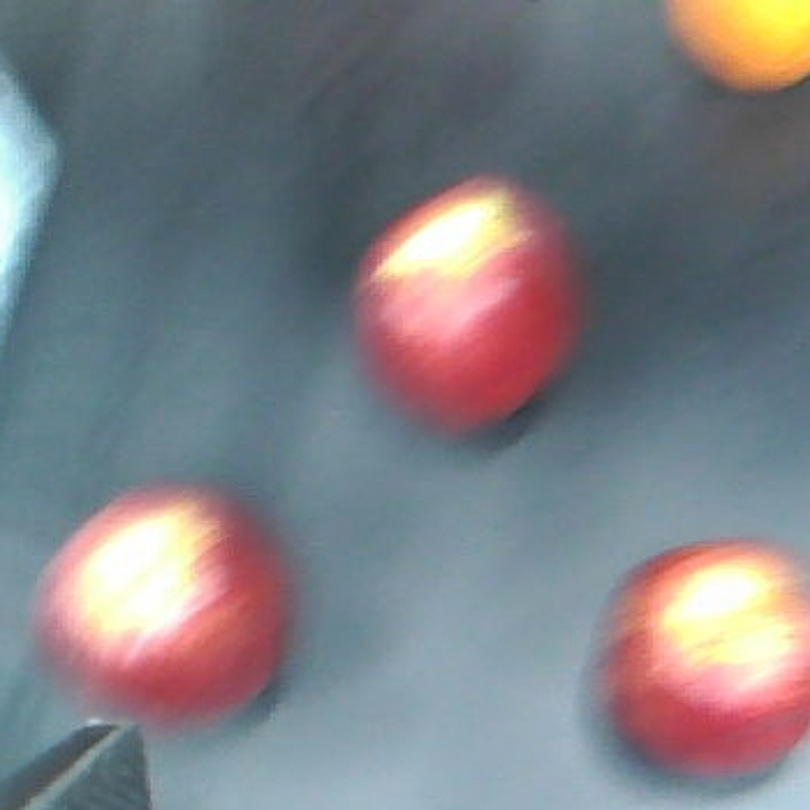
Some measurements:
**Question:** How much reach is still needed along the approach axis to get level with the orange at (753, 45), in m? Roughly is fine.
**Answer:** 0.38 metres from the fingertips.

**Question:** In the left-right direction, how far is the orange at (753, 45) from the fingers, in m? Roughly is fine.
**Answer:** 0.07 metres right, roughly.

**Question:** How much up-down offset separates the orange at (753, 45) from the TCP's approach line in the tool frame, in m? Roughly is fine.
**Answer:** Roughly 0.08 metres up.

